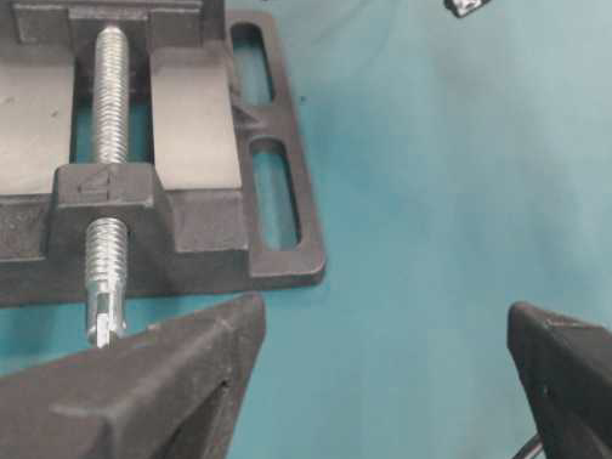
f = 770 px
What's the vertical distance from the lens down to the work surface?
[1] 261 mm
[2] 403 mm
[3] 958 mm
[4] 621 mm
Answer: [1] 261 mm
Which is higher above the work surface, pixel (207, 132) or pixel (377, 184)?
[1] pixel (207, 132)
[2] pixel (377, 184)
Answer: [1] pixel (207, 132)
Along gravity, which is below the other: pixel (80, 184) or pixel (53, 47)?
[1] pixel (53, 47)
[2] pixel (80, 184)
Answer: [1] pixel (53, 47)
